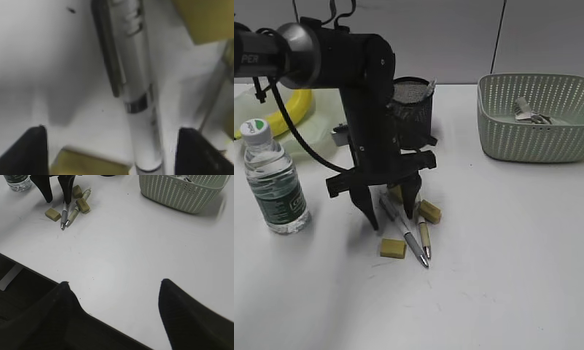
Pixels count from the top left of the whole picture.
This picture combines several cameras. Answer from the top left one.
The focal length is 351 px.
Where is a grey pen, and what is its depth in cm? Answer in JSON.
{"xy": [136, 93], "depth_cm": 12.4}
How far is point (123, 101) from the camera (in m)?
0.132
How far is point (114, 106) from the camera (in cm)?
13.8
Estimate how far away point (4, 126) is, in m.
0.141
